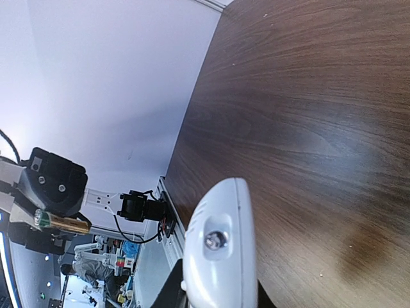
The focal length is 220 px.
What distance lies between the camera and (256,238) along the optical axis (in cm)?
27.4

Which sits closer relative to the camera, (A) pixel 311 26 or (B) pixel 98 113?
(A) pixel 311 26

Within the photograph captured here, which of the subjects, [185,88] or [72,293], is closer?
[185,88]

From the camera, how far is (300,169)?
0.239 m

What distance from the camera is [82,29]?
0.606 metres

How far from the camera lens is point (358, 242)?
0.148m

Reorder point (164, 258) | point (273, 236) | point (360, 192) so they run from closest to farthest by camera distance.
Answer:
point (360, 192)
point (273, 236)
point (164, 258)

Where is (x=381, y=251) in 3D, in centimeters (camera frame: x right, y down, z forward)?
(14.2, 8.1, 12.6)

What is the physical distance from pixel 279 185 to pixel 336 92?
0.135m

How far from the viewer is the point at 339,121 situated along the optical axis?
0.660ft

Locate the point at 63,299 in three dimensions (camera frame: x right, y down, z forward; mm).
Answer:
(-2467, 2500, 2523)

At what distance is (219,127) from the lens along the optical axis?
47.0 centimetres

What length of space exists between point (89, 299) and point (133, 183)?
344.4cm

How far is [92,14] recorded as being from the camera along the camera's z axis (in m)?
0.605

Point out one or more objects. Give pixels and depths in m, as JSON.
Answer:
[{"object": "remote", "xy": [221, 256], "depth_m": 0.048}]

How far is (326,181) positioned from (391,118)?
9.2 centimetres

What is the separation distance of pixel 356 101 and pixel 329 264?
16.5 centimetres

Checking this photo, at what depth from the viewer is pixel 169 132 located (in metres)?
0.804
